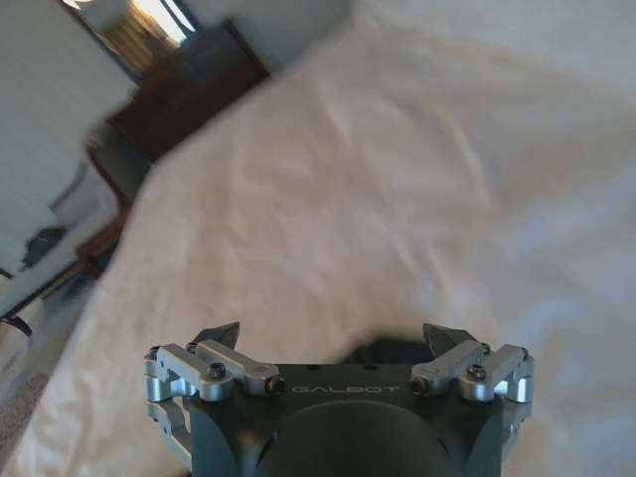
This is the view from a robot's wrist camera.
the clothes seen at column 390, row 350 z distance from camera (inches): 14.6
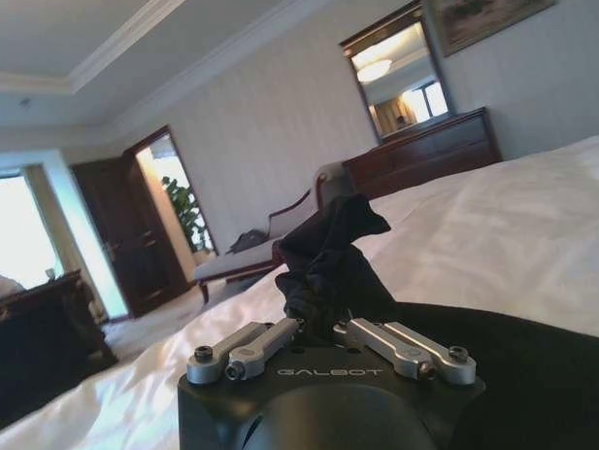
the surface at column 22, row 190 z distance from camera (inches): 157.2
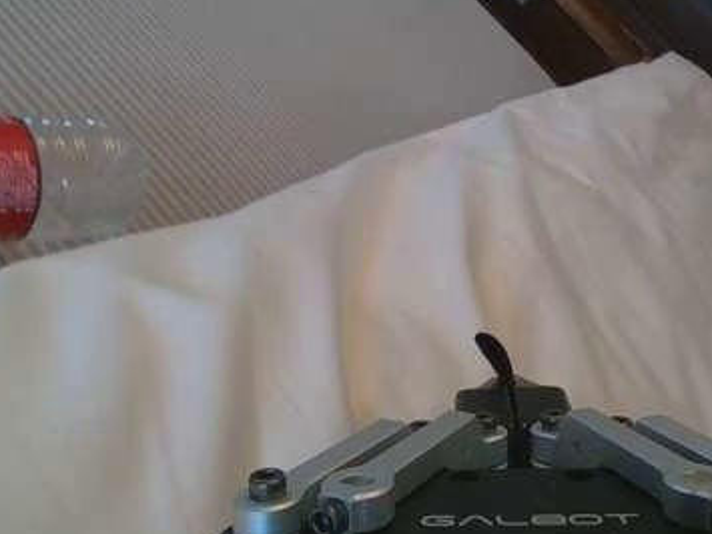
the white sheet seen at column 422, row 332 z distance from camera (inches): 11.7
